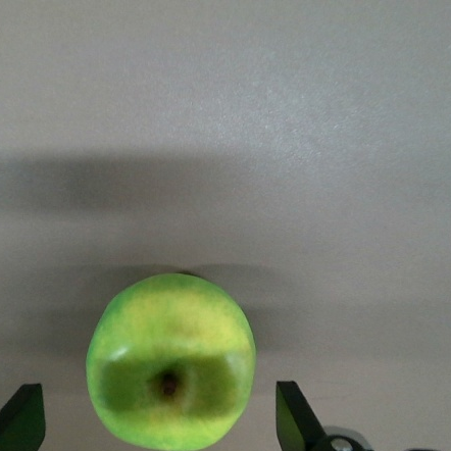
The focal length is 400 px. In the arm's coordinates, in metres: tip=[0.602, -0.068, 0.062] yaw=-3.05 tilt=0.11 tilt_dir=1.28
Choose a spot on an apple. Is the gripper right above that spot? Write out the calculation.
Apple: at (171, 362)
Going straight down, the gripper lands at: (160, 390)
Gap right in the picture ≈ 0.005 m
Gap up in the picture ≈ 0.014 m
Picture right, in the arm's axes = (cos(yaw), sin(yaw)) = (cos(-3.05), sin(-3.05)) = (-0.996, -0.091)
Picture up, in the arm's axes = (-sin(yaw), cos(yaw)) = (0.091, -0.996)
Move = gap right × picture right + gap up × picture up = 0.005 × (-0.996, -0.091) + 0.014 × (0.091, -0.996) = (-0.004, -0.014) m
Goal = tip + move = (0.602, -0.068) + (-0.004, -0.014) = (0.598, -0.082) m
Length of the move = √((-0.004)² + (-0.014)²) = 0.015 m
Lined up (within 0.02 m)? 0.015 < 0.02, so yes
